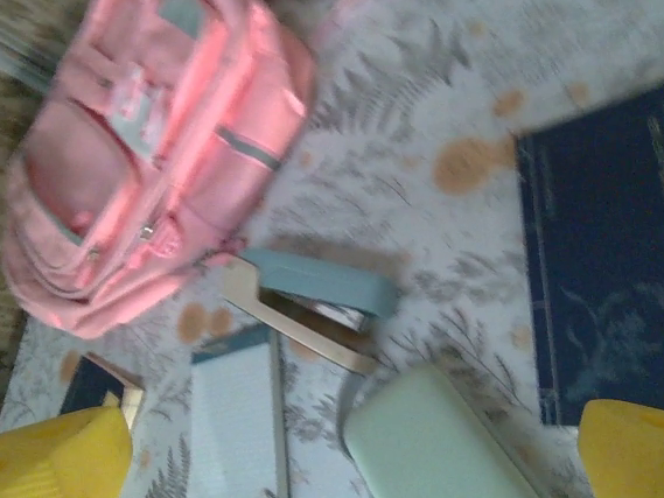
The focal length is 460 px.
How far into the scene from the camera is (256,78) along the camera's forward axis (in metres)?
0.410

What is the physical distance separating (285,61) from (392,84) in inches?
3.95

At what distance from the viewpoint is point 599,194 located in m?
0.254

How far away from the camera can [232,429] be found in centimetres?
35.9

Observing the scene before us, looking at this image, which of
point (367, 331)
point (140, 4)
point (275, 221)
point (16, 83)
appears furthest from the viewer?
point (16, 83)

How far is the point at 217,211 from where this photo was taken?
1.377 feet

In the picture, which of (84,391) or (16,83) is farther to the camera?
(16,83)

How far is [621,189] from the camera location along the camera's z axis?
0.806 feet

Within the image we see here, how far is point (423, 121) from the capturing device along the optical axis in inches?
14.25

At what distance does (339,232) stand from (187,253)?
0.500ft

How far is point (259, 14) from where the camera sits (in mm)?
408

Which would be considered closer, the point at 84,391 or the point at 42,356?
the point at 84,391

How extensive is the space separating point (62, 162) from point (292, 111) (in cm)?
29.3

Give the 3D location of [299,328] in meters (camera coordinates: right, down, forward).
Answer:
(-0.023, 0.056, 0.320)

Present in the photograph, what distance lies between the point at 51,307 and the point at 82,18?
434mm

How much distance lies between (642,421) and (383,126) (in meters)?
0.335

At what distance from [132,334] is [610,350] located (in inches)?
17.71

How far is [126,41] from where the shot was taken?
1.626 ft

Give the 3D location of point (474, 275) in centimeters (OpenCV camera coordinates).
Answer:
(9.4, 1.8, 29.9)

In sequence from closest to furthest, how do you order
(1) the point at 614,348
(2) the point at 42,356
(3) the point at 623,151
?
(1) the point at 614,348 < (3) the point at 623,151 < (2) the point at 42,356

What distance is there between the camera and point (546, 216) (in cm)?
27.5

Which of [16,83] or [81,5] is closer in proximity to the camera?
[81,5]

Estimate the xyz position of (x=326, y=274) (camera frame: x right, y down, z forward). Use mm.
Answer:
(-4, 18, 327)
